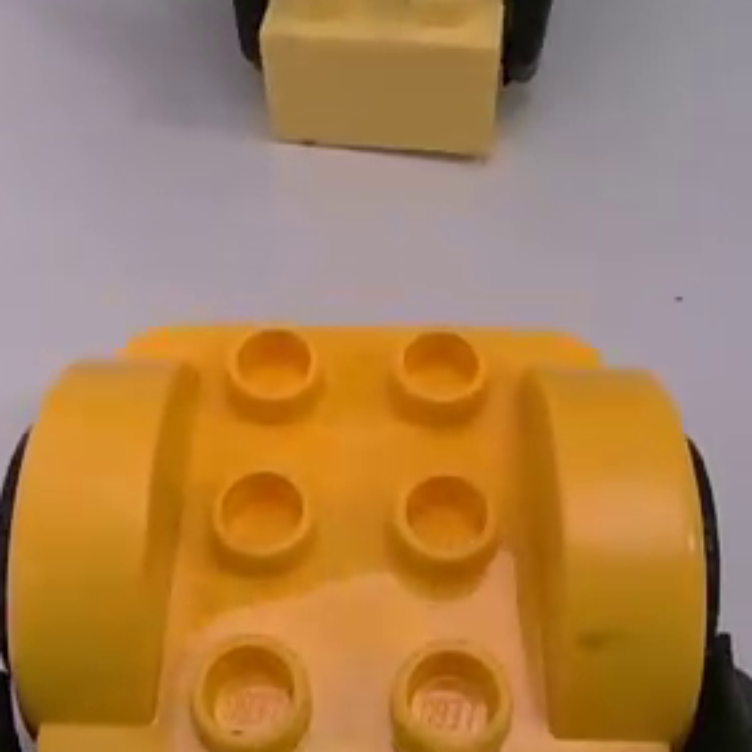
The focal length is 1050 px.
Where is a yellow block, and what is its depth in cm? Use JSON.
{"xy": [384, 25], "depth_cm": 13.8}
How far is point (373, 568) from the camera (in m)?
0.088
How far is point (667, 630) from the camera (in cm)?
8.0
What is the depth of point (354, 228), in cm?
14.0
